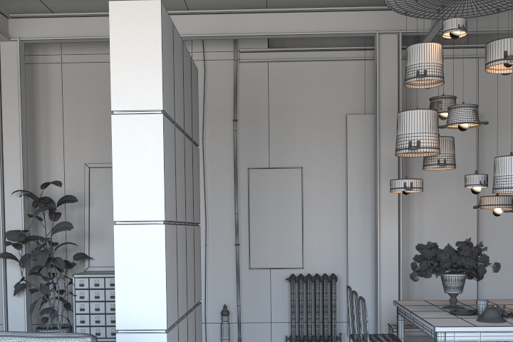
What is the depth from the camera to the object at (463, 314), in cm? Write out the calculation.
Edges: (450, 314), (475, 312)
Physical size across the view ≈ 21.7 cm
Size in the image = √((475 - 450)² + (314 - 312)²) = 25 px
Focal length ≈ 630 px
Distance from the camera = focal length × physical size / size in the image = 630 × 21.7 / 25 = 546.8 cm
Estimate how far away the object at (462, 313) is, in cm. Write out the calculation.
Edges: (449, 313), (476, 311)
Physical size across the view ≈ 23.0 cm
Size in the image = √((476 - 449)² + (313 - 311)²) = 27 px
Distance from the camera = focal length × physical size / size in the image = 630 × 23.0 / 27 = 536.7 cm
